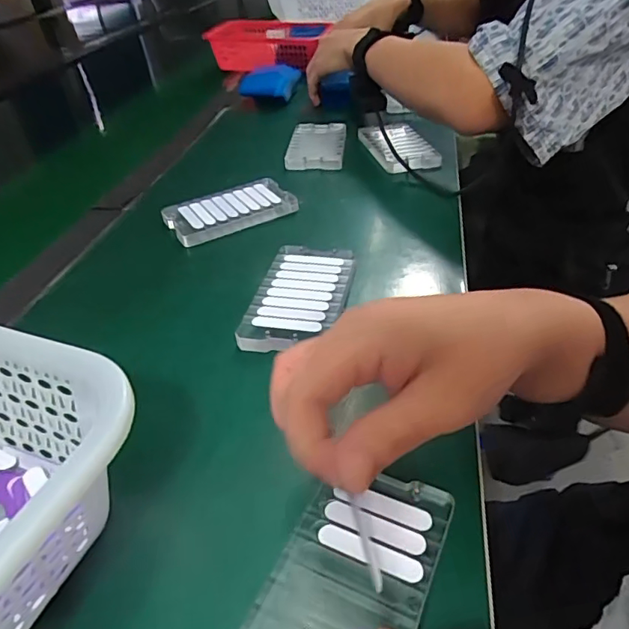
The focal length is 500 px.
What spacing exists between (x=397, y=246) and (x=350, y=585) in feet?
1.040

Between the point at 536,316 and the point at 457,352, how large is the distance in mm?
57

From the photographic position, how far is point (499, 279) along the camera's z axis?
662 mm

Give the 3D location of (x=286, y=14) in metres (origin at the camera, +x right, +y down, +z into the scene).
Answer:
(-0.066, -0.728, 1.209)

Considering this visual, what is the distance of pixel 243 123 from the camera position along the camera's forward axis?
0.723 m

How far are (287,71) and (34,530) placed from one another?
0.782 metres

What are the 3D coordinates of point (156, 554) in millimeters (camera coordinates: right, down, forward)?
(-77, 118, 257)

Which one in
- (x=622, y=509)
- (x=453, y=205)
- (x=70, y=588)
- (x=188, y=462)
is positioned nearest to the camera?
(x=70, y=588)

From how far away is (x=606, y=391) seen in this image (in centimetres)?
25.5

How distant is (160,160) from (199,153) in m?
0.056

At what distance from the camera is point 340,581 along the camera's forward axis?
0.227 m

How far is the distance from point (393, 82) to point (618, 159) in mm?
318

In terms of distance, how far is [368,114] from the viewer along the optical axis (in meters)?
0.625

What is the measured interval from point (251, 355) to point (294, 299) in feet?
0.181

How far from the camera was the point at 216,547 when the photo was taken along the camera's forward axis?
256 mm

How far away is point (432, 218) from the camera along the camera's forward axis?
0.485 meters

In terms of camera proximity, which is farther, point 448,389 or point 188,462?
point 188,462

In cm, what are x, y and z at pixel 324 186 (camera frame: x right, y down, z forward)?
(1.2, -14.2, 54.9)

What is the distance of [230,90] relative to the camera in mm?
822

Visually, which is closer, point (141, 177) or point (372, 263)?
point (372, 263)

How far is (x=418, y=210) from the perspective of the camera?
19.61 inches

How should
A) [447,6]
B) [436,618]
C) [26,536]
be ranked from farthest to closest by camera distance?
[447,6]
[436,618]
[26,536]

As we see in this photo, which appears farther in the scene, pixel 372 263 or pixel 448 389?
pixel 372 263
